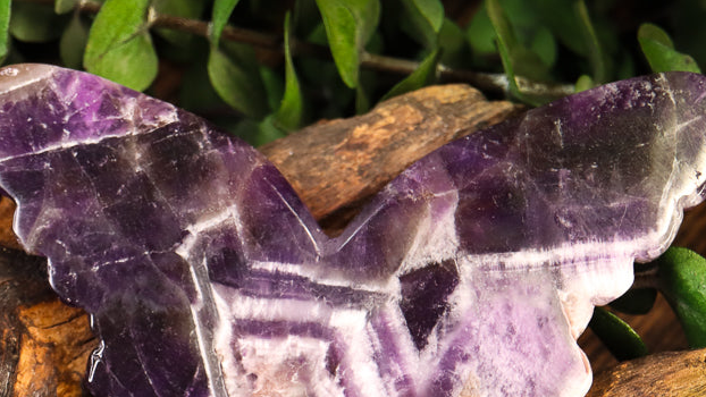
Question: The chevron amethyst stone — depth?
1) 39.2 cm 2) 152.8 cm 3) 77.4 cm 4) 19.9 cm
Answer: 4)

